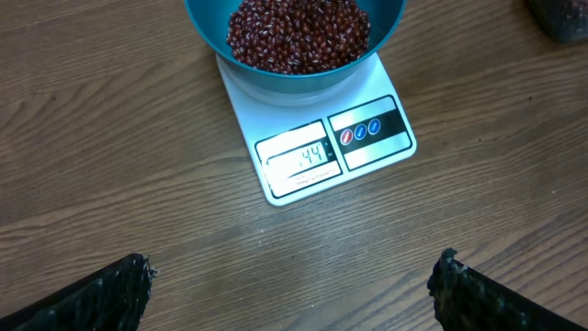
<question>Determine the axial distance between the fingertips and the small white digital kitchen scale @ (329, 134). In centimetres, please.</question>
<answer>19 cm</answer>
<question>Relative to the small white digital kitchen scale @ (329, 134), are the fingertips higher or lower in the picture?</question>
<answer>lower</answer>
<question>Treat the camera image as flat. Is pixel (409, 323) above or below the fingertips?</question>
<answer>below</answer>
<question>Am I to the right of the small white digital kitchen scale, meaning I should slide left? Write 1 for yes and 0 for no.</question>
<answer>0</answer>
